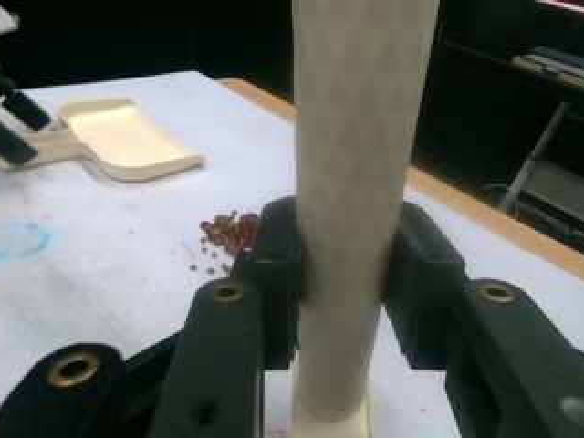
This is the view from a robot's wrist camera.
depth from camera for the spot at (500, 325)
6.0 cm.
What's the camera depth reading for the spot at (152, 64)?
138.4 cm.
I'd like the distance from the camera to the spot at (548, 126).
142.3 cm.
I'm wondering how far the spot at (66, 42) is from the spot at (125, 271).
112.5 cm.
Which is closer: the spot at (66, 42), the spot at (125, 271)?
The spot at (125, 271).
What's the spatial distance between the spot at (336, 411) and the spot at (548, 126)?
164.7 cm.
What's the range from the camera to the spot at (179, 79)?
65.9 cm.
